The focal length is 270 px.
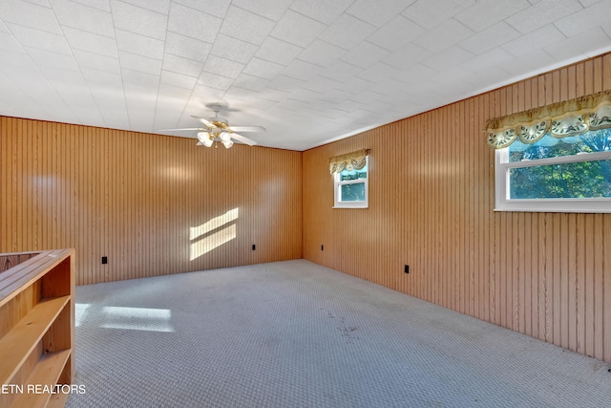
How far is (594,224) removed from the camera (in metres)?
2.21

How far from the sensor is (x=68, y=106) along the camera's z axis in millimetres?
3316

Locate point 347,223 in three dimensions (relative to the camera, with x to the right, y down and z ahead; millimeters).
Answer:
(748, 336, 4828)

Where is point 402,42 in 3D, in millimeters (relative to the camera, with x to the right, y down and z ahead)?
(713, -1187, 2018)

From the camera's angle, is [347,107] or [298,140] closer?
[347,107]

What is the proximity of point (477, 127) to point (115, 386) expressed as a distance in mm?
3934

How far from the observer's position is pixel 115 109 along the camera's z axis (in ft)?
11.2

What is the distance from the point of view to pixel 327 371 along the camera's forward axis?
2031 millimetres

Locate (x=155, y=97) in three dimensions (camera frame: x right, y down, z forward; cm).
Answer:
(-167, -118, 304)

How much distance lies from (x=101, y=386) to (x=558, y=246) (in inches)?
147

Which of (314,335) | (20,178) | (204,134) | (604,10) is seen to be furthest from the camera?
(20,178)

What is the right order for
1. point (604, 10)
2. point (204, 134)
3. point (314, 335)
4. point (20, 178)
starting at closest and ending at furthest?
point (604, 10)
point (314, 335)
point (204, 134)
point (20, 178)

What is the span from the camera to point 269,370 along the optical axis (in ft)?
6.69

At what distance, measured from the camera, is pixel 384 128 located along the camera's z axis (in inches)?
163

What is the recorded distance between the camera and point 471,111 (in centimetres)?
302

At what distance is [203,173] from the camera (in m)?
5.04

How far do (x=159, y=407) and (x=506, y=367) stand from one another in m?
2.46

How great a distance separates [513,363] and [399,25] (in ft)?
8.70

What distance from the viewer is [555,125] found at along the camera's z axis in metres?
2.37

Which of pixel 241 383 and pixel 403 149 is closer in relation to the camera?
pixel 241 383

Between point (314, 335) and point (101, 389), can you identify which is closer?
point (101, 389)

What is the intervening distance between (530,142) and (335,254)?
3.36 metres

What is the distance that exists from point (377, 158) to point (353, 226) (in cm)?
123
